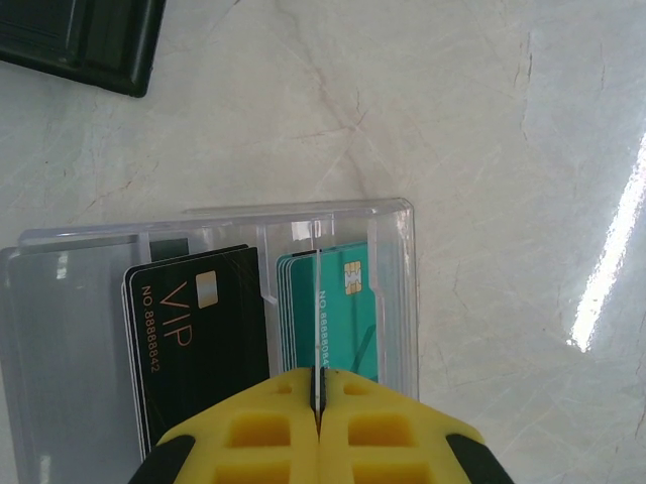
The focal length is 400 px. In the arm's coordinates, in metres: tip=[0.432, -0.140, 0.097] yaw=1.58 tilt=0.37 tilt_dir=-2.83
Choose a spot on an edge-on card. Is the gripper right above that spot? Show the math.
Edge-on card: pixel (318, 303)
Going straight down, the gripper lands at: (332, 341)
Gap right in the image: about -0.004 m
Gap up in the image: about 0.014 m
Image right, in the arm's axes = (cos(yaw), sin(yaw)) = (cos(1.58), sin(1.58)) = (-0.009, 1.000)
Image up, in the arm's axes = (-sin(yaw), cos(yaw)) = (-1.000, -0.009)
Move = gap right * image right + gap up * image up = -0.004 * (-0.009, 1.000) + 0.014 * (-1.000, -0.009) = (-0.014, -0.004) m
Goal = tip + move = (0.432, -0.140) + (-0.014, -0.004) = (0.418, -0.144) m
Distance to move = sqrt((-0.014)^2 + (-0.004)^2) = 0.015 m
Lined up (within 0.02 m)? 0.015 < 0.02, so yes
